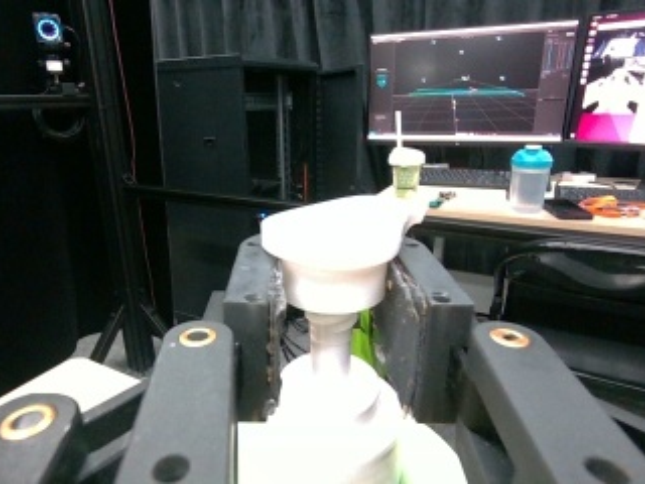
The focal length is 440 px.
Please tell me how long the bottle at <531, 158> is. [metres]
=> 0.161
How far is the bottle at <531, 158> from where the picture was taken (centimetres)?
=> 101.5
